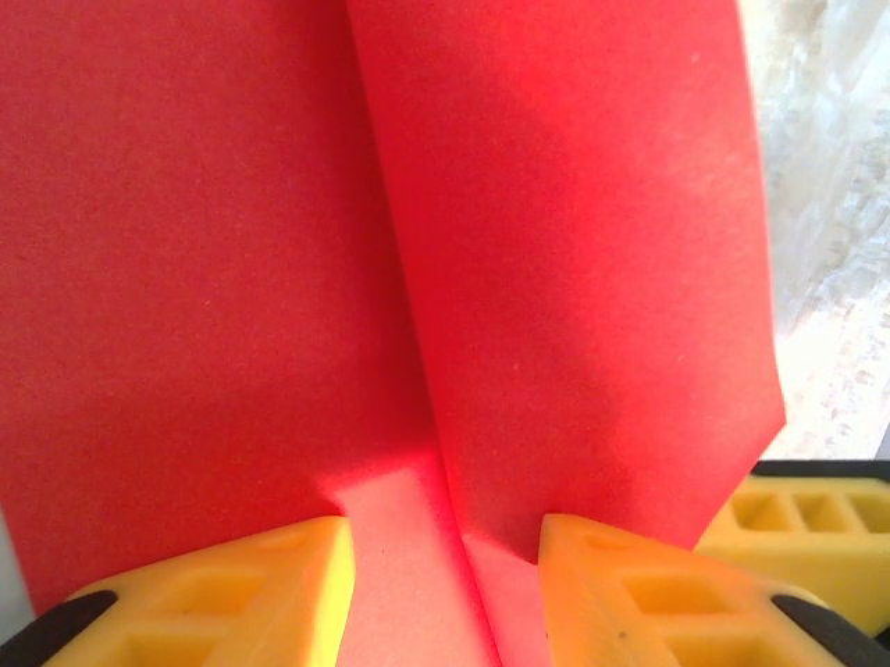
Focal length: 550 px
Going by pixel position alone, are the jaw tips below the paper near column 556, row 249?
Yes
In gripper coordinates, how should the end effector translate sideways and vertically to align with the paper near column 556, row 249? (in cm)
Right: 1.7 cm, up: 4.9 cm
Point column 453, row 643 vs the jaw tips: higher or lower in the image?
Lower
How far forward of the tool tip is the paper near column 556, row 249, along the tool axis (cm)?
Approx. 0.8 cm
